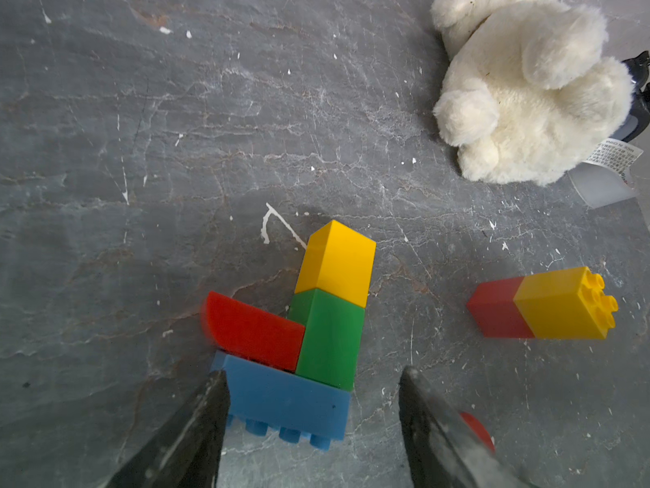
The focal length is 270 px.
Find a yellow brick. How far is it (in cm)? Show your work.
Pixel: (337, 265)
Opposite edges: (331, 293), (345, 226)
Span in pixels = √((345 − 331)² + (293 − 226)²) = 68 px
Actual span ≈ 3.7 cm
Depth = focal length × actual span ÷ span in pixels = 270 × 3.7 ÷ 68 = 14.7 cm
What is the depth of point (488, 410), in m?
0.21
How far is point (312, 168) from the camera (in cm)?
20.0
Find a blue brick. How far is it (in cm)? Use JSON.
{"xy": [275, 399], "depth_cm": 11.7}
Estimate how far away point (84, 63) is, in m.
0.15
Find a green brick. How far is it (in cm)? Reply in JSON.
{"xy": [332, 317], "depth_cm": 13.9}
